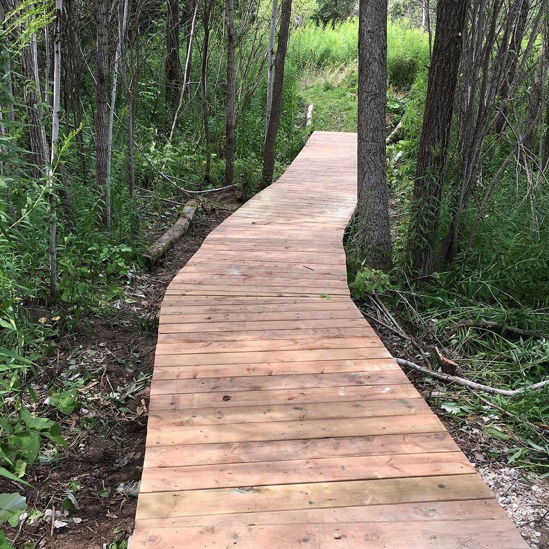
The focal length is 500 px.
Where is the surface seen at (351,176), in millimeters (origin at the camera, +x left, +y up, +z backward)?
(-1432, 1834, -9258)

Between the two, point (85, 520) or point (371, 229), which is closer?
point (85, 520)

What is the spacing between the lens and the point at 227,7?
748 cm

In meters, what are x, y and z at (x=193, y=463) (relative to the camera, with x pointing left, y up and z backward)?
(0.35, -0.83, -2.18)

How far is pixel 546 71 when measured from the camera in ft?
16.3

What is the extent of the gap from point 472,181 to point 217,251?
2646 millimetres

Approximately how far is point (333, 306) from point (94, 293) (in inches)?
85.5

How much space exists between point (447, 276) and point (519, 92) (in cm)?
217

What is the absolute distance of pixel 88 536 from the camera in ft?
7.68

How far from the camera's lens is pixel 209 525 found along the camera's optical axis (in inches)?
73.1

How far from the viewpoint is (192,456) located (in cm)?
222

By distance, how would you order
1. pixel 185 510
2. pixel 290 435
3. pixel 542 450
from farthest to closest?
pixel 542 450, pixel 290 435, pixel 185 510

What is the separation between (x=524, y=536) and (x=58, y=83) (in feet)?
13.3

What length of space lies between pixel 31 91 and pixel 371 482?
3.68 m

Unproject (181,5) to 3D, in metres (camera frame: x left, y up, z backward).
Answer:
(1.99, 5.75, -10.62)

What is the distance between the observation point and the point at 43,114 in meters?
4.29

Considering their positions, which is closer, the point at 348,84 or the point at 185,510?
the point at 185,510

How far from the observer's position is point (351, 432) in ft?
7.93

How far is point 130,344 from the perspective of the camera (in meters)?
4.11

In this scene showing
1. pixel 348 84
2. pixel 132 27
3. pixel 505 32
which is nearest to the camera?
pixel 505 32

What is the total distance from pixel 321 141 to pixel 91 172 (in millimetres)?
7664

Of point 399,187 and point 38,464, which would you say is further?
point 399,187

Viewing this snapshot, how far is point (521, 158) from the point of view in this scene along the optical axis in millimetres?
5867
